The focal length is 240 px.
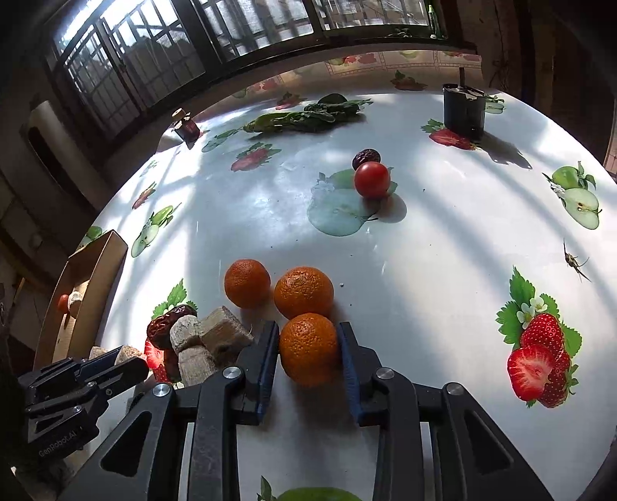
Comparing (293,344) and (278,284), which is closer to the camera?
(293,344)

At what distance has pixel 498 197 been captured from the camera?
146 mm

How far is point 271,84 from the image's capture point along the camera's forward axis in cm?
44.7

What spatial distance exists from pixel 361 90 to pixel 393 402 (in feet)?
1.729

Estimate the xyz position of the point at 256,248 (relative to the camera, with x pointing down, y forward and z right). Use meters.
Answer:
(-0.014, 0.187, -0.039)

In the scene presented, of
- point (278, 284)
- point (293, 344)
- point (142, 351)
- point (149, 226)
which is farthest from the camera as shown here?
point (149, 226)

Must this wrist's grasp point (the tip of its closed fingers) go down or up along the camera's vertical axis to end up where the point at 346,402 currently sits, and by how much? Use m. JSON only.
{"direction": "down", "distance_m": 0.034}

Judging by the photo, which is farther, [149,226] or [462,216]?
[149,226]

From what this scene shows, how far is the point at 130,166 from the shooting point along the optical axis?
1.350 meters

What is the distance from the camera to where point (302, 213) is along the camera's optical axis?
0.196m

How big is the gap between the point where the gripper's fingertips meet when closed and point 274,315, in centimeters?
2.9

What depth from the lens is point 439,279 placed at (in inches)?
5.04

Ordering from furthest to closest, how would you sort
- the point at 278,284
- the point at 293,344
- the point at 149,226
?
1. the point at 149,226
2. the point at 278,284
3. the point at 293,344

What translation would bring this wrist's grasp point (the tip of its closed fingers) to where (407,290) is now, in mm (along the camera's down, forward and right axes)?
(-22, 2, 60)

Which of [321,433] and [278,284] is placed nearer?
[321,433]

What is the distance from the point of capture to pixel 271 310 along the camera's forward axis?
0.495 feet

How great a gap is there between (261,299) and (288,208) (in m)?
0.093

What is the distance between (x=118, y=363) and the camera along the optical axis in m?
0.124

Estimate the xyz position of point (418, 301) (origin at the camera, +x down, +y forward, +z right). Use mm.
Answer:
(21, 125, 66)

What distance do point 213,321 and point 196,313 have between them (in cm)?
4.5

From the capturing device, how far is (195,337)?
12.7cm

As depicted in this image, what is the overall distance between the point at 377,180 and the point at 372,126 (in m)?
0.158

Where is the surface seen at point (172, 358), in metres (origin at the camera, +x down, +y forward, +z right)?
(0.070, 0.150, -0.100)

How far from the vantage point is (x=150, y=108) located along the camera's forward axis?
1.099 m

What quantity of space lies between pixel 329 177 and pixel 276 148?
12.2 centimetres

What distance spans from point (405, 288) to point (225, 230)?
0.541 ft

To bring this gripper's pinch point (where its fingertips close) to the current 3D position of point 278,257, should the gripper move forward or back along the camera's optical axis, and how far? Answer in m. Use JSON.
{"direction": "forward", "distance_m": 0.046}
